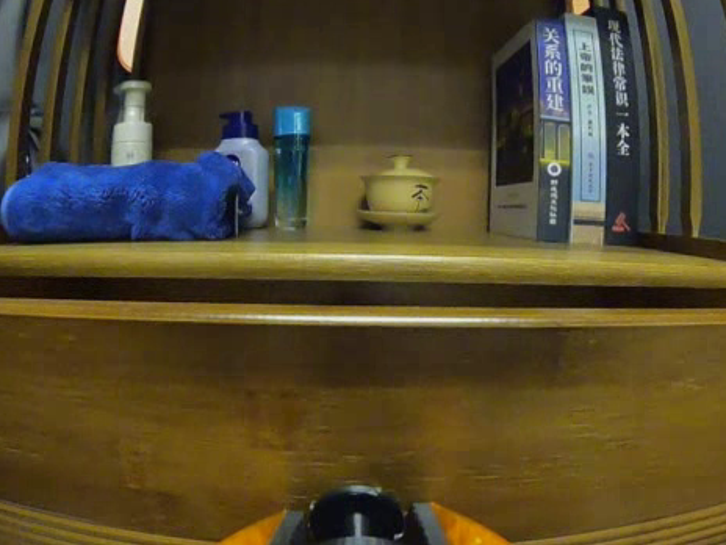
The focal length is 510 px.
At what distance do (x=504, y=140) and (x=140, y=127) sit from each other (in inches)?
15.47

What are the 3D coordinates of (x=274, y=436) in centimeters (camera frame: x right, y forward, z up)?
(-2.6, 14.0, -5.4)

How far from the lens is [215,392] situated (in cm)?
13.8

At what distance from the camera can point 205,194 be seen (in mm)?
319

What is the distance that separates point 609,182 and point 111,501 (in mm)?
455

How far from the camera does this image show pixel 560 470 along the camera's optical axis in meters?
0.144

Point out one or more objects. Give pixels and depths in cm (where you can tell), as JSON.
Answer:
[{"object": "slim teal bottle", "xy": [291, 168], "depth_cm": 51.6}, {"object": "round dark knob", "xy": [355, 528]}, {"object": "small glazed lidded cup", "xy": [399, 191], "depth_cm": 51.2}, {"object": "countertop", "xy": [359, 260], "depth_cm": 24.2}, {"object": "white pump bottle", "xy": [132, 124], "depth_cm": 48.8}, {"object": "drawer", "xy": [345, 414], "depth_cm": 14.0}]

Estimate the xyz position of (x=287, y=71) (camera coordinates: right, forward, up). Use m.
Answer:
(-0.091, 0.578, 0.283)

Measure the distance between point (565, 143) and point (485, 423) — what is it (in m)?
0.362

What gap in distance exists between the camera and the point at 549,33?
40.8 cm

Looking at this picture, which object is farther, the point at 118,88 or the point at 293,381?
the point at 118,88

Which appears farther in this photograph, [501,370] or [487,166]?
[487,166]

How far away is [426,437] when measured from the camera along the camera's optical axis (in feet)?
0.464

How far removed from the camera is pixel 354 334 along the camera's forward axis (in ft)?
0.451

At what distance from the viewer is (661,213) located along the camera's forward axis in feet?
1.295

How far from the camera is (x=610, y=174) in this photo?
1.380ft

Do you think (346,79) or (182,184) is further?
(346,79)

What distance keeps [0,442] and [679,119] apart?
0.498m
